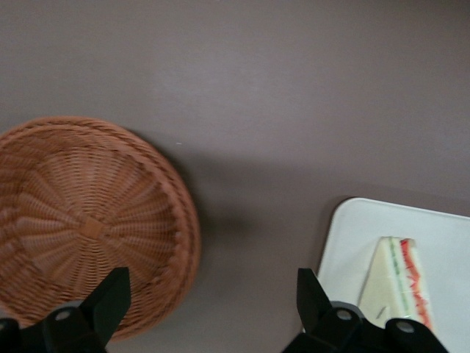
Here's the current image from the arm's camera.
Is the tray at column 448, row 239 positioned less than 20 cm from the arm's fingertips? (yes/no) No.
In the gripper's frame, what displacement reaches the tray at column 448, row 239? Right 31.9 cm, down 7.3 cm, forward 23.5 cm.
